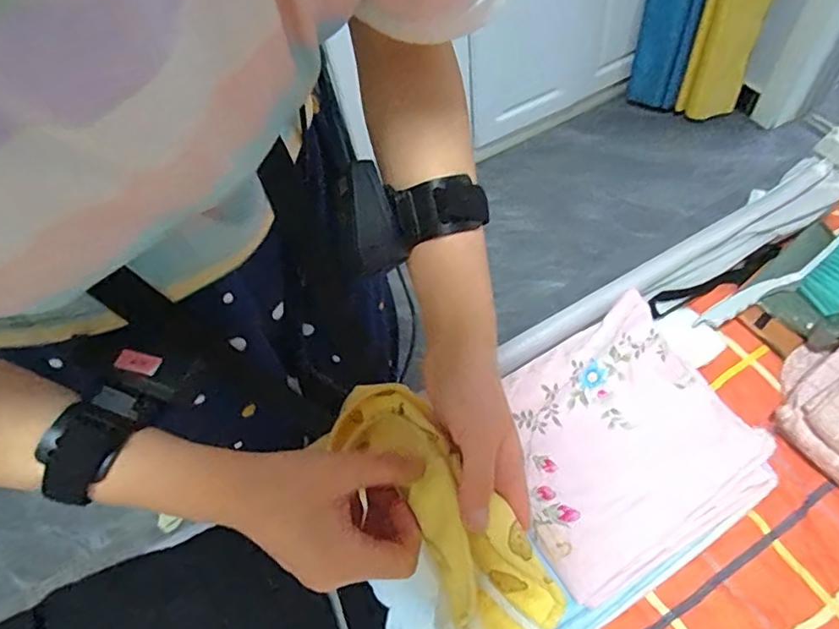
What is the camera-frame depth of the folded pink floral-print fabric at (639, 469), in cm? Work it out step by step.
Edges: (560, 582), (770, 435)
Physical size across the view ≈ 28.9 cm
Apparent size = √((770 - 560)² + (582 - 435)²) = 256 px
Focal length ≈ 560 px
Depth = focal length × physical size / apparent size = 560 × 28.9 / 256 = 63.2 cm
